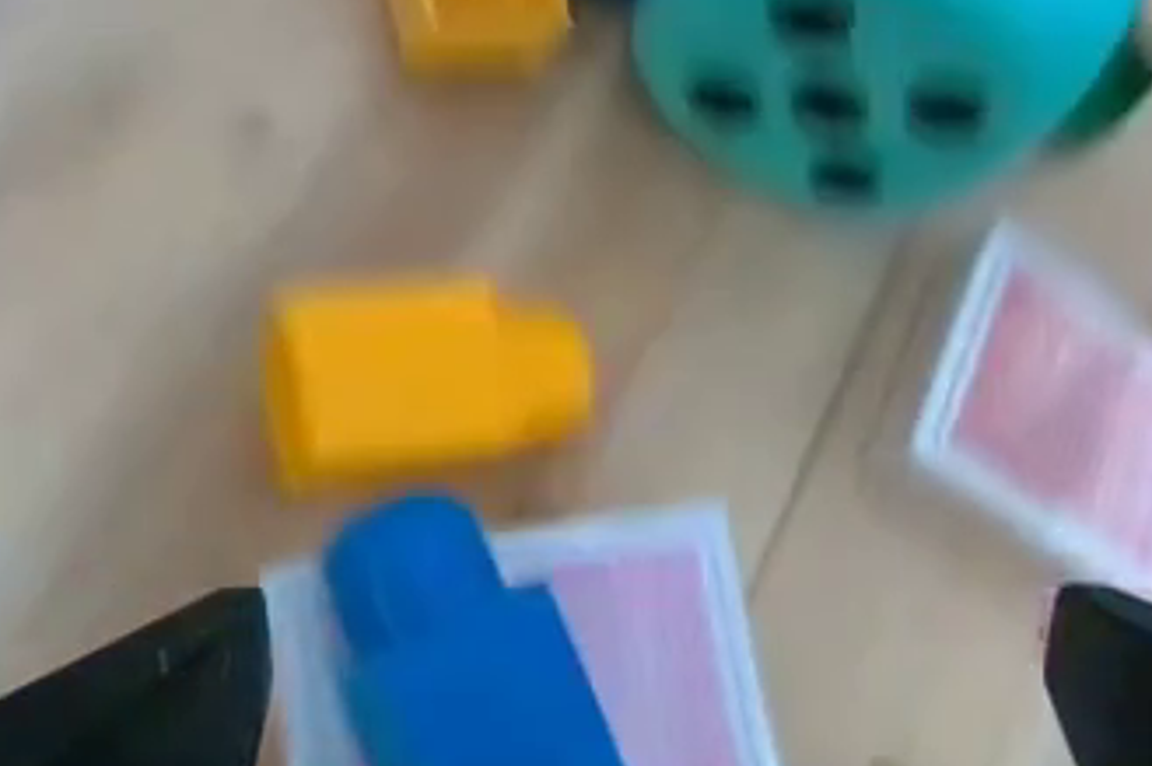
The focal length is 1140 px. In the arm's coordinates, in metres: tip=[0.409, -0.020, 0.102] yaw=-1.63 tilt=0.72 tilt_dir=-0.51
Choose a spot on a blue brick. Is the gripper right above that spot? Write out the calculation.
Blue brick: pixel (491, 760)
Where the gripper would land: (490, 688)
Gap right in the image ~ 0.001 m
Gap up in the image ~ -0.010 m
Image right, in the arm's axes = (cos(yaw), sin(yaw)) = (cos(-1.63), sin(-1.63)) = (-0.059, -0.998)
Image up, in the arm's axes = (-sin(yaw), cos(yaw)) = (0.998, -0.059)
Move = gap right * image right + gap up * image up = 0.001 * (-0.059, -0.998) + (-0.010) * (0.998, -0.059) = (-0.010, 0.000) m
Target = tip + move = (0.409, -0.020) + (-0.010, 0.000) = (0.399, -0.020) m
Length of the move = sqrt((-0.010)**2 + 0.000**2) = 0.010 m
Lined up (within 0.02 m)? 0.010 < 0.02, so yes
